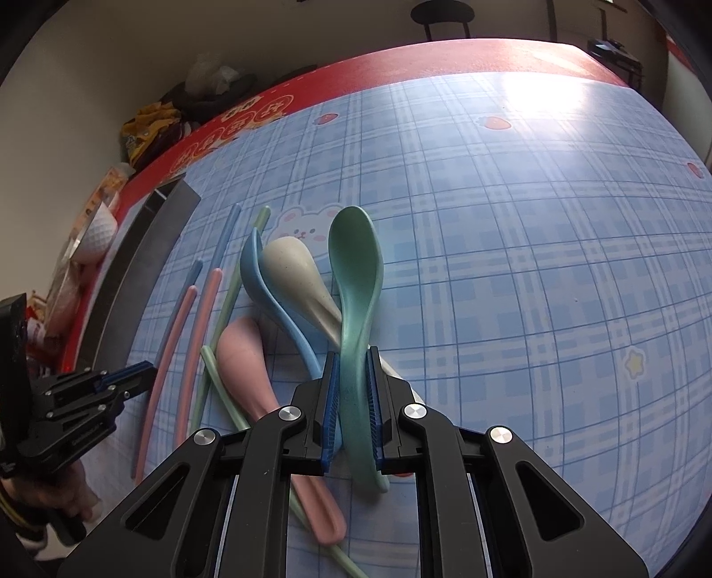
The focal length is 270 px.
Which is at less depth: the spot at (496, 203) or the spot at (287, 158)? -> spot at (496, 203)
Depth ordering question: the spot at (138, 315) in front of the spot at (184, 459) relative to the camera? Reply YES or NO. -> NO
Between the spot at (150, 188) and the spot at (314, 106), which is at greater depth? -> spot at (150, 188)
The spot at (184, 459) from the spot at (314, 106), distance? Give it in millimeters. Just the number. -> 373
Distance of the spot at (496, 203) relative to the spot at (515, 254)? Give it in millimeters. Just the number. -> 38
